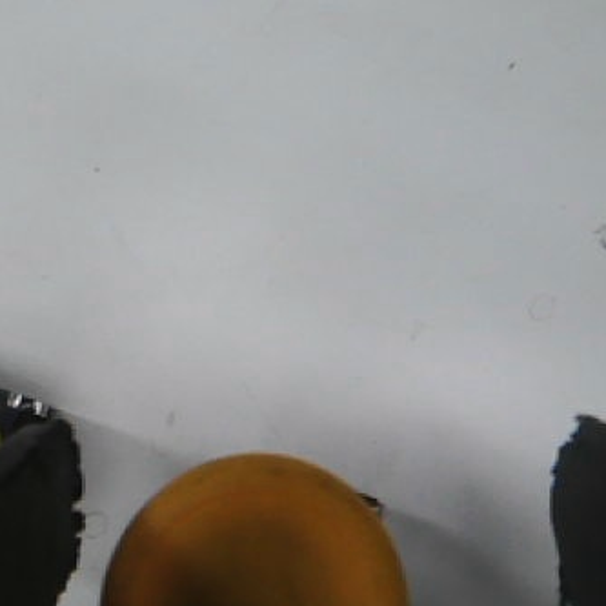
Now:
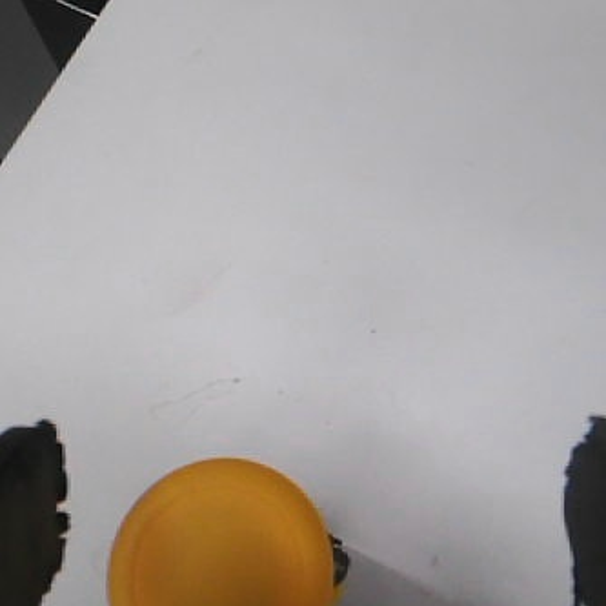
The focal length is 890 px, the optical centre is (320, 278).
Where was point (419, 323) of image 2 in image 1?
[151, 155]
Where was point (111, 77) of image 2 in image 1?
out of view
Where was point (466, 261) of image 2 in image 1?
[206, 80]
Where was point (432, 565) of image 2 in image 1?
[168, 422]
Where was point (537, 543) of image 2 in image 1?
[289, 385]
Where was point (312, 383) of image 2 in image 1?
[26, 234]
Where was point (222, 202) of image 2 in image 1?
out of view
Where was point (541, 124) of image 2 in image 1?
out of view
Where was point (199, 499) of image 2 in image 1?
out of view
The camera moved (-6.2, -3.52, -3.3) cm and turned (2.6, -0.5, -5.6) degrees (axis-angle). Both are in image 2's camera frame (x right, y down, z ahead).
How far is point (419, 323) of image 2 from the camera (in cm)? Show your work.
In image 1: (151, 155)
Lens distortion: small
Without the rotation = (151, 155) rotated by (-2.6, 0.5, 5.6) degrees = (171, 181)
Parallax in x = 171 − 419 = -248 px
Pixels from centre = 171 − 320 = -149 px
Depth = (focal length × move right − pixels from centre × move ahead) / parallax = (890 × (-6.2) − (-149) × (-3.3)) / (-248) = (-5518 − 491.7) / (-248) = -6009.7 / (-248) = 24.2 cm
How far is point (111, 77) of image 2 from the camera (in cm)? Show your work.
In image 1: out of view, so can't triangulate
Estimated depth ≈ 26.8 cm
